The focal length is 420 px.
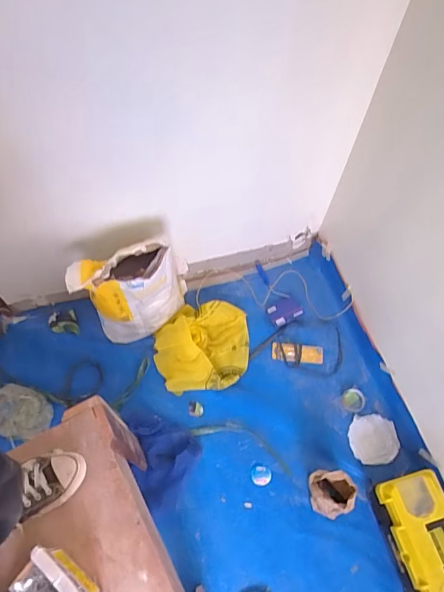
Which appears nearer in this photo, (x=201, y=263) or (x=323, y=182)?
(x=323, y=182)

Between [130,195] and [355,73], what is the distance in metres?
0.781

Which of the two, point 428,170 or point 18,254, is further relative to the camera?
point 18,254

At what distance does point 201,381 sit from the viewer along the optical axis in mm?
1506

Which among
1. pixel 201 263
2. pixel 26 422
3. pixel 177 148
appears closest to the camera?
pixel 177 148

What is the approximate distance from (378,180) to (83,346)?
1.237 meters

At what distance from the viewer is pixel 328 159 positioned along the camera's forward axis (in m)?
1.457

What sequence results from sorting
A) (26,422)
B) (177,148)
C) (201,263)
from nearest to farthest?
(177,148)
(26,422)
(201,263)

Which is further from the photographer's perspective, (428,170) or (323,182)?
(323,182)

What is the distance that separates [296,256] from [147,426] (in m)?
0.904

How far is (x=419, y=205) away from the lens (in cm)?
138.7

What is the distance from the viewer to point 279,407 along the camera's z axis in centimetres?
150.1

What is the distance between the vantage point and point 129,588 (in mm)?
792

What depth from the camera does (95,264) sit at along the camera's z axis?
4.145ft

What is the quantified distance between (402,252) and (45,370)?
138.9cm

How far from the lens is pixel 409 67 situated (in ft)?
3.880

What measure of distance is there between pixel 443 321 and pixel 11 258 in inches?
59.59

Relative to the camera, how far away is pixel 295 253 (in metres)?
1.772

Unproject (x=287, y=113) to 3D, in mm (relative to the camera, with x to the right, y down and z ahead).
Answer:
(203, -562, 1302)

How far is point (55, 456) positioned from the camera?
0.878m

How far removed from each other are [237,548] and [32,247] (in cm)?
122.9

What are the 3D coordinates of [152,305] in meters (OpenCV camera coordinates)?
(-0.235, 0.032, 1.418)

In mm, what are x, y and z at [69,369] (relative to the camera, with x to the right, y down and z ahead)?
(-593, 283, 1635)
